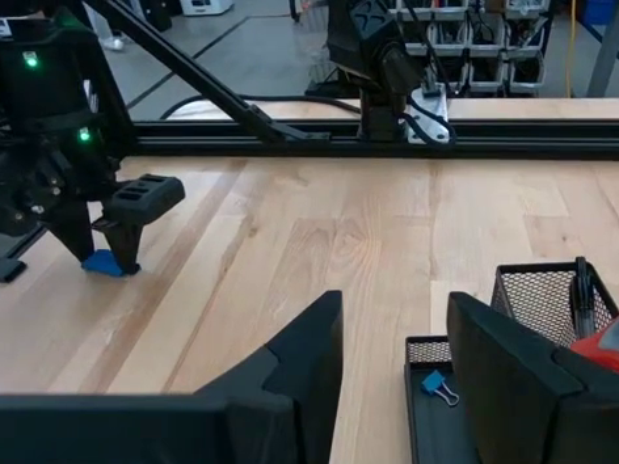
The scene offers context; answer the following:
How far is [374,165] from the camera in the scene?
20.43 inches

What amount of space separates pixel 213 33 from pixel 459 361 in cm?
476.5

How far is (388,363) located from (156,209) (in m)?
0.221

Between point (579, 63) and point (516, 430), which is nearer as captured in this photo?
point (516, 430)

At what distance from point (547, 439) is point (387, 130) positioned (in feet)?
1.587

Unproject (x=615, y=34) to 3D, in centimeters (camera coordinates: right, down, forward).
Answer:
(147.6, -95.5, 189.2)

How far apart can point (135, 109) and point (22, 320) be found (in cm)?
291.7

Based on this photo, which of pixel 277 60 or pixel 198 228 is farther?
pixel 277 60

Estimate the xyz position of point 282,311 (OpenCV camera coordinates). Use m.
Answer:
(-0.022, 0.066, 0.359)

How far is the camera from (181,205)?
19.80 inches

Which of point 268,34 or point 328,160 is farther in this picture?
point 268,34

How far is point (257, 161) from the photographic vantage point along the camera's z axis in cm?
56.1

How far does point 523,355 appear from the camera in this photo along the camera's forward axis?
0.066 metres

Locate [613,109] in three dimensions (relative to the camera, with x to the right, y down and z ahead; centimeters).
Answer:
(42.6, -17.3, 55.1)

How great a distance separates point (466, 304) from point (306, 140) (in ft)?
1.550

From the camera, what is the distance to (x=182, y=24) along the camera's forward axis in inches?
188.15

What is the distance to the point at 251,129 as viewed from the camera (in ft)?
1.802

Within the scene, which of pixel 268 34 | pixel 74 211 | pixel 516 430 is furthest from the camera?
pixel 268 34

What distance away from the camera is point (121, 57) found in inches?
156.68

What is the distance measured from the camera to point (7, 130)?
1.139 ft

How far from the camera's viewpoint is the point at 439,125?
0.521 metres

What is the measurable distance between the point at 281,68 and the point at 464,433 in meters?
3.279

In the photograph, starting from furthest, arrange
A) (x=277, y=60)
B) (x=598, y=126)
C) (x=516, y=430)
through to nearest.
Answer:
(x=277, y=60) → (x=598, y=126) → (x=516, y=430)
